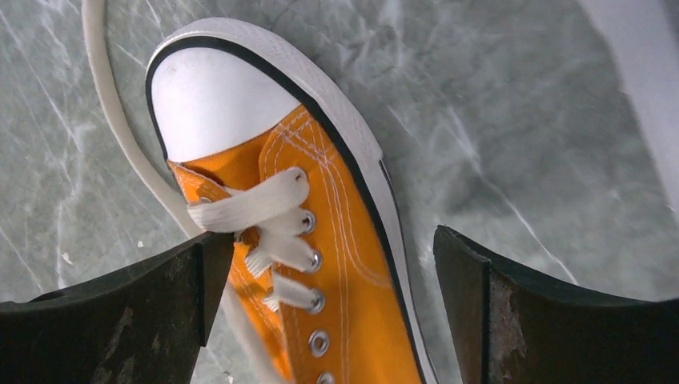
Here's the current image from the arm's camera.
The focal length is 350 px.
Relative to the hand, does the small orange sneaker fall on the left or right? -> left
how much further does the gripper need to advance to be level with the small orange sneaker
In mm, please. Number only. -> 11
